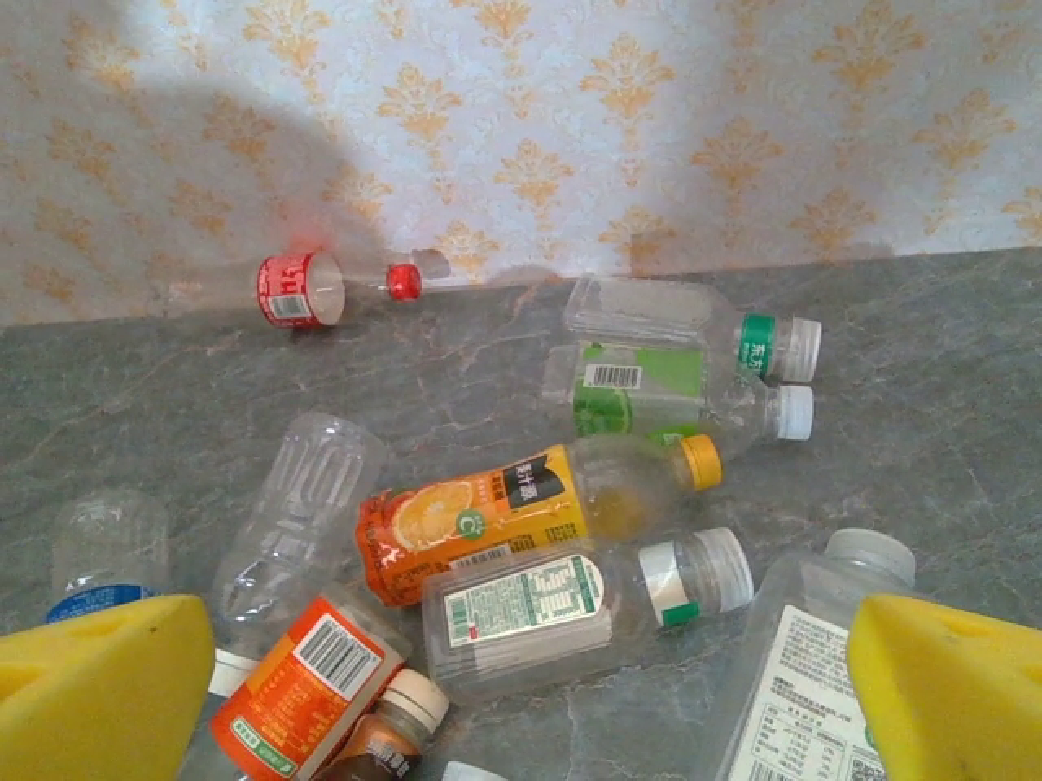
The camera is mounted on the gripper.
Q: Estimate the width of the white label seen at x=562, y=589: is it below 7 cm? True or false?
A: True.
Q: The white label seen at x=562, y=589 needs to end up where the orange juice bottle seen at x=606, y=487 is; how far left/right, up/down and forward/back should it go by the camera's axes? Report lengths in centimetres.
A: right by 2.6, up by 4.3 and forward by 3.7
